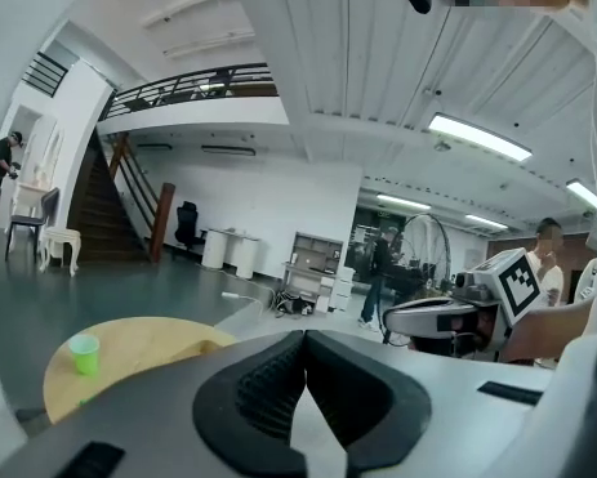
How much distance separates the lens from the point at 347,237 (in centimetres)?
365.6

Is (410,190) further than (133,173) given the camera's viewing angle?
Yes

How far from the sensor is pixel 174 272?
2.612m

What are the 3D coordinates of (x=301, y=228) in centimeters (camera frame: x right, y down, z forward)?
(5.1, -20.4, 379.4)

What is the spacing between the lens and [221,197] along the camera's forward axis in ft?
13.430

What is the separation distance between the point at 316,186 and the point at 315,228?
85.9 cm

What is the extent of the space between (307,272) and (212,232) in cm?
195.7

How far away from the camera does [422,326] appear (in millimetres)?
189

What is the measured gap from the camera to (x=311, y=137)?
2.864m

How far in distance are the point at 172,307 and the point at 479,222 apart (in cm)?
642.5

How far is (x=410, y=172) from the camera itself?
11.112 ft

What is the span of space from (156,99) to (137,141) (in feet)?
4.605

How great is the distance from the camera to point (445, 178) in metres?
3.151

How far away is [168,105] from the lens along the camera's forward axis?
9.643 feet

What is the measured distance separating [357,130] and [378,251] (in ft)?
6.371

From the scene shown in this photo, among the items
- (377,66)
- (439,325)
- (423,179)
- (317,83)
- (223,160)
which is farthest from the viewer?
(223,160)

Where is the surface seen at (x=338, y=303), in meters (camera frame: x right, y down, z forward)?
(0.790, 1.279, 3.700)

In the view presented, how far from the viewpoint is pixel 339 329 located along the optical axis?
2790 millimetres

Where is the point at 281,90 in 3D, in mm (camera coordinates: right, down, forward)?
(-188, -1661, 1857)

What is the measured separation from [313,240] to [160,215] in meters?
2.703

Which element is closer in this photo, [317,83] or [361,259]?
[317,83]

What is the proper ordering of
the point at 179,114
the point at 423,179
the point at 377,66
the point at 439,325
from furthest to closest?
1. the point at 423,179
2. the point at 179,114
3. the point at 377,66
4. the point at 439,325

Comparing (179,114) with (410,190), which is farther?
(410,190)
